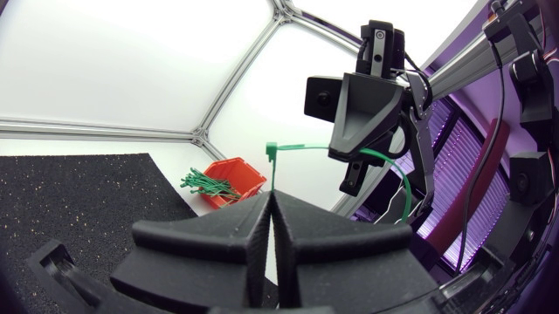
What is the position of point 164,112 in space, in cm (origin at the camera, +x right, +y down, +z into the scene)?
(-42.0, -11.6, 69.6)

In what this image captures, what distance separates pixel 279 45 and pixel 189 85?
0.434 meters

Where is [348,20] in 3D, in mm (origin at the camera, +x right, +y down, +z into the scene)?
(290, -456, 599)

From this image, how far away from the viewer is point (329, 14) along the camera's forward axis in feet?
2.094

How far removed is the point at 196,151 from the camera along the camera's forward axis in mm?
846

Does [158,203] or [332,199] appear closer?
[158,203]

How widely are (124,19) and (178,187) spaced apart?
1.710ft

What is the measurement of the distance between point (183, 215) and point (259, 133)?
0.493 metres

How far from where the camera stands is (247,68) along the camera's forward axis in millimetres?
875

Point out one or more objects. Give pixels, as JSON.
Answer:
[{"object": "strip", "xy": [273, 173]}]

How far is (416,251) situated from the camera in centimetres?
68.9

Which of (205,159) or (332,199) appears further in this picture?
(205,159)

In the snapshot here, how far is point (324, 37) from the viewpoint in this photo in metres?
0.760

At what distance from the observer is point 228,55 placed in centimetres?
78.1

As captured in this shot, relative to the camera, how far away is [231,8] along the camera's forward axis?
0.606 metres

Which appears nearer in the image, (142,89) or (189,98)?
(142,89)

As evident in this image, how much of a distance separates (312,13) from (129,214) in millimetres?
937

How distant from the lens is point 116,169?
0.406 metres
